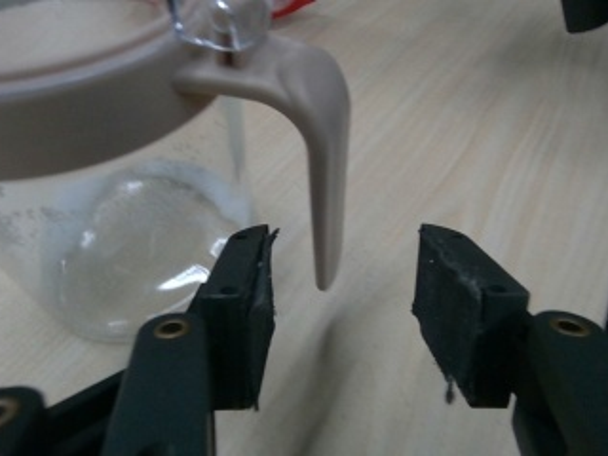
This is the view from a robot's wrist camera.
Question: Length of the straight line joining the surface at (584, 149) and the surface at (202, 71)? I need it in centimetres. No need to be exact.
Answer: 20 cm

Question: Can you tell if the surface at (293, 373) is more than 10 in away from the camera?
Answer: no

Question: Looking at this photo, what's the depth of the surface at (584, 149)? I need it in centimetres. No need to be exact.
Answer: 20 cm

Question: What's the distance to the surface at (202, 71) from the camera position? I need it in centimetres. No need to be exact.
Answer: 8 cm

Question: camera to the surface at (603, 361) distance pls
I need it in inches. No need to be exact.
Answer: 2 in

